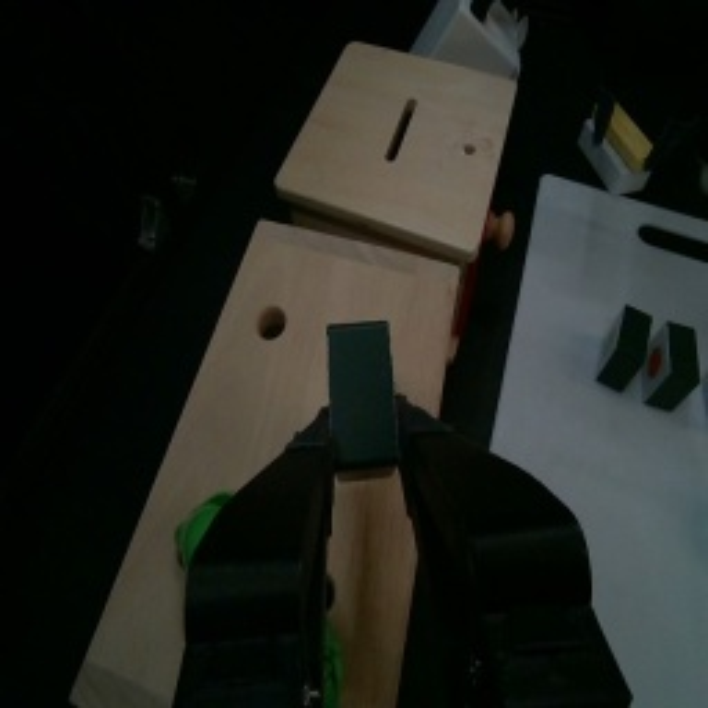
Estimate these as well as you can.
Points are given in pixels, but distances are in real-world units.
[INFO] line length point [529, 460] to point [656, 651]: 11 centimeters
[INFO] Distance (point [557, 407], point [662, 496]): 8 centimeters
[INFO] estimated depth of point [131, 374]: 36 centimeters
[INFO] point [656, 651] z distance from camera: 27 centimeters
[INFO] point [485, 45]-point [662, 496] closer to camera: Point [662, 496]
[INFO] point [670, 620] range from camera: 27 centimeters
[INFO] depth at point [557, 407]: 33 centimeters
[INFO] viewer distance to point [529, 460]: 32 centimeters
